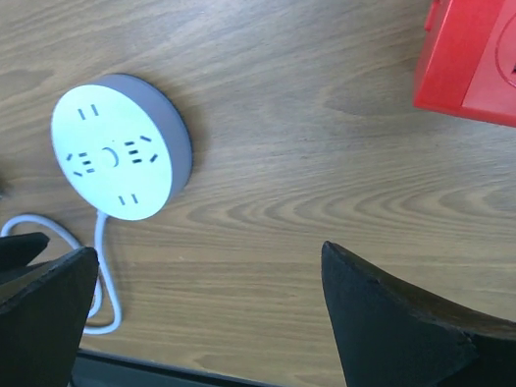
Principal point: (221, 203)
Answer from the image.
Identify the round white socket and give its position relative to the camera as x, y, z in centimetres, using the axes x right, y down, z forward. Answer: (-6.6, -4.3, 25.3)
